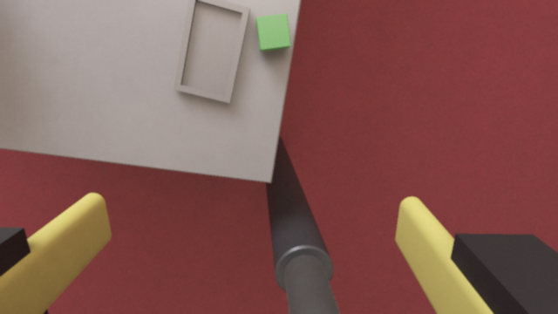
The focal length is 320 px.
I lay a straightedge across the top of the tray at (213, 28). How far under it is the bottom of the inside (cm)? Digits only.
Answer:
0.8
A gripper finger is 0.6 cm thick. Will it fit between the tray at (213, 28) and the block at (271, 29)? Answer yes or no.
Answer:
yes
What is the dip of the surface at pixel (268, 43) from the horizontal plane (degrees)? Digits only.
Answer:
0
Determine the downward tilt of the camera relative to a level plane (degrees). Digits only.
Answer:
74
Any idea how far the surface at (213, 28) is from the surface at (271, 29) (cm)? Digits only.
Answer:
7.7
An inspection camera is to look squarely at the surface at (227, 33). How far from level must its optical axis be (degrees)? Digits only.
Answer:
90
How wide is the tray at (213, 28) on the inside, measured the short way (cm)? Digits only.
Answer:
5.7
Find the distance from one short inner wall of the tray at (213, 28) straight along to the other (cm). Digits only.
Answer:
10.2
